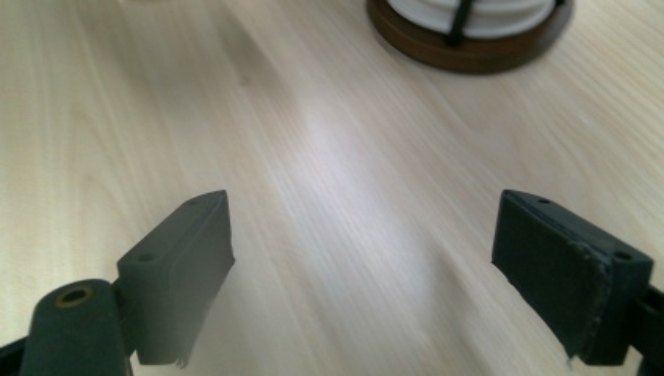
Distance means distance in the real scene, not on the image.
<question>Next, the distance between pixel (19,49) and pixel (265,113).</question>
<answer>14.7 centimeters</answer>
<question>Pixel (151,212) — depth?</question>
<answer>14.3 centimeters</answer>
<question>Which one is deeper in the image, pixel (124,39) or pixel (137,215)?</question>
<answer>pixel (124,39)</answer>
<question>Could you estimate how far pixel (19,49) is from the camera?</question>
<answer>18.6 centimeters</answer>
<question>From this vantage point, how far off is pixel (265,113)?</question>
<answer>16.2 centimeters</answer>
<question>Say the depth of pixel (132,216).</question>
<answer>14.2 centimeters</answer>
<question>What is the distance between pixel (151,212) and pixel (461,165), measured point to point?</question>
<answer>13.4 centimeters</answer>
